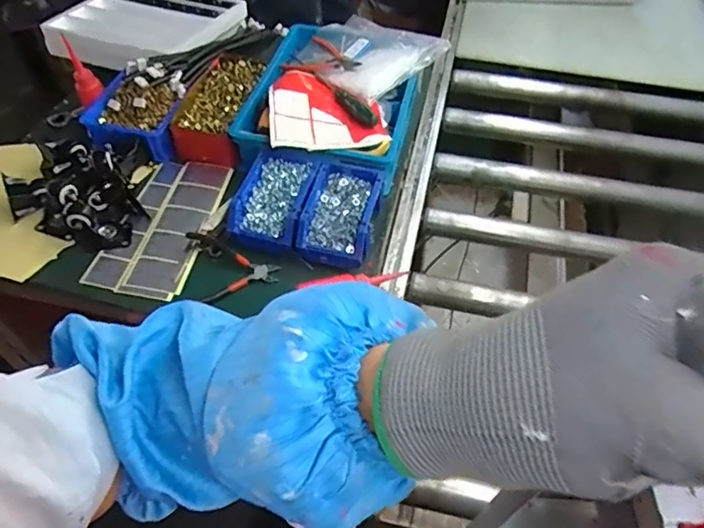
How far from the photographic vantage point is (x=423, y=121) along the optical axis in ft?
3.42

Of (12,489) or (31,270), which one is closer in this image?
(12,489)

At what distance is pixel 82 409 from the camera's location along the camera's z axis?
0.23 m

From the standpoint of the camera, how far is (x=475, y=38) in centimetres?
126.8

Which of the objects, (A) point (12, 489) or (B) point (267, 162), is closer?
(A) point (12, 489)

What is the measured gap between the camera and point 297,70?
98.8cm

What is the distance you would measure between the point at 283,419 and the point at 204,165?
30.72 inches

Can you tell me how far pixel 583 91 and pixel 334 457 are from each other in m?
1.20

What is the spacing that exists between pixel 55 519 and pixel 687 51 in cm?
156.1

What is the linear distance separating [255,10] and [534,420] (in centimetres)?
147.1

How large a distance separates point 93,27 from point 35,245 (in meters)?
0.49

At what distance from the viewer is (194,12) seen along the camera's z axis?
112.8 cm

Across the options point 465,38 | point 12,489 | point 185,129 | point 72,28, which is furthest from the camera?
point 465,38

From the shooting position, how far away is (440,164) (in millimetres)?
1008

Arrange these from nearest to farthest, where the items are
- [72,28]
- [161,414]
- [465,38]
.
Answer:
[161,414]
[72,28]
[465,38]

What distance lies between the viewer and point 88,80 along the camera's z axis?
0.90m

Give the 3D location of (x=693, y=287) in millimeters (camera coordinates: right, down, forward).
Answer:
(92, 6, 141)

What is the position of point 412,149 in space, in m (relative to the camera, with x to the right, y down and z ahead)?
(0.115, -0.219, 0.999)

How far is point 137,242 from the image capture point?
815 mm

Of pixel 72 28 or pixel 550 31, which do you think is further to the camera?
pixel 550 31

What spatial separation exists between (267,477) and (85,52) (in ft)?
3.47

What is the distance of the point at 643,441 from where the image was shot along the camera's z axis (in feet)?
0.42

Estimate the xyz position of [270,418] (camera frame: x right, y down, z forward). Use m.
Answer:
(-0.031, 0.058, 0.197)
